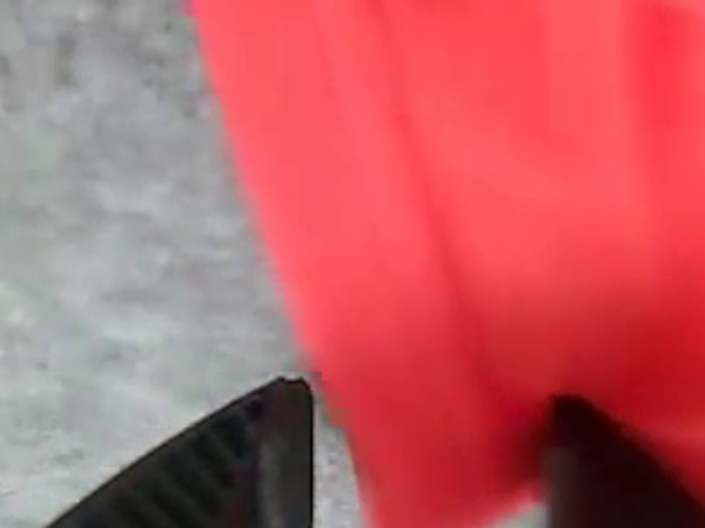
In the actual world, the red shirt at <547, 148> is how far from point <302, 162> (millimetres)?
They're about 25 mm apart.
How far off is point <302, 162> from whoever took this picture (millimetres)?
Around 110 mm.
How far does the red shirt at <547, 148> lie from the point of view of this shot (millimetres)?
Estimated at 106 mm.
